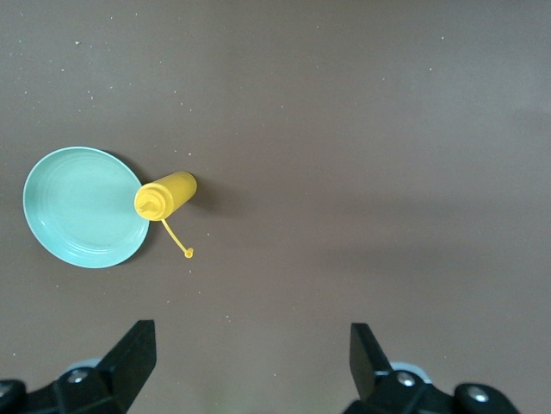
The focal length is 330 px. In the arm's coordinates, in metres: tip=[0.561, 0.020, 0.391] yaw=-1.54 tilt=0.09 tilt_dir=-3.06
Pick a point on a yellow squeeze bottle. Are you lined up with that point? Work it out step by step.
Yellow squeeze bottle: at (164, 196)
Spot straight below the gripper: (267, 195)
Offset right in the picture: about -0.121 m
Offset up in the picture: about 0.026 m
Picture right, in the arm's axes = (cos(yaw), sin(yaw)) = (cos(-1.54), sin(-1.54)) = (0.031, -1.000)
Picture up, in the arm's axes = (-sin(yaw), cos(yaw)) = (1.000, 0.031)
Move = offset right * picture right + offset up * picture up = -0.121 * (0.031, -1.000) + 0.026 * (1.000, 0.031) = (0.022, 0.122) m
Target = tip + move = (0.561, 0.020) + (0.022, 0.122) = (0.583, 0.142) m
Length of the move = sqrt(0.022^2 + 0.122^2) = 0.124 m
Lined up (within 0.02 m)? 0.124 >= 0.02, so no
